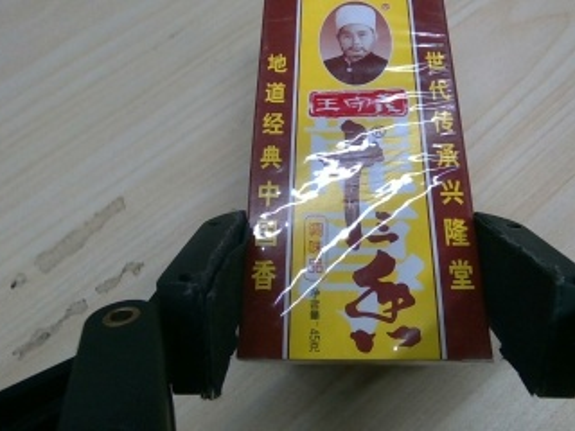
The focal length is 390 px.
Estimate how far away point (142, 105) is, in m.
0.165
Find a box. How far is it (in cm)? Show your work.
Pixel: (363, 286)
Edge pixels: (250, 180), (468, 180)
Size in pixels = 468 - 250 = 218 px
Actual size: about 5.0 cm
Distance = focal length * actual size / size in pixels = 390 * 5.0 / 218 = 8.9 cm
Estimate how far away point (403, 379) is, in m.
0.120
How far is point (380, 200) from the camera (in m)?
0.089
